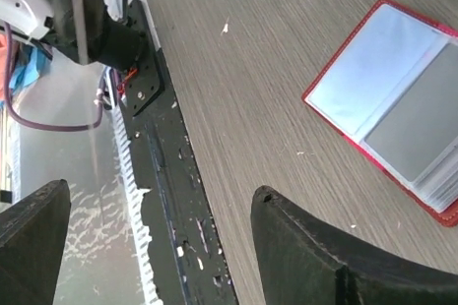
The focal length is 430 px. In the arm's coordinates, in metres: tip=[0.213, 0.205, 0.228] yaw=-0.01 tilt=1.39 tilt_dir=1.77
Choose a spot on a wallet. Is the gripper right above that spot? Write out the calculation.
Wallet: pixel (440, 107)
Where the gripper would land: (406, 259)
Offset right in the picture ≈ 0.048 m
Offset up in the picture ≈ 0.087 m
Picture right, in the arm's axes = (cos(yaw), sin(yaw)) = (cos(-0.01), sin(-0.01)) = (1.000, -0.010)
Picture up, in the arm's axes = (-sin(yaw), cos(yaw)) = (0.010, 1.000)
Move = offset right · picture right + offset up · picture up = 0.048 · (1.000, -0.010) + 0.087 · (0.010, 1.000) = (0.049, 0.087) m
Target = tip + move = (0.213, 0.205) + (0.049, 0.087) = (0.262, 0.292) m
Distance to move = √(0.049² + 0.087²) = 0.100 m
Lined up (within 0.02 m)? 0.100 ≥ 0.02, so no
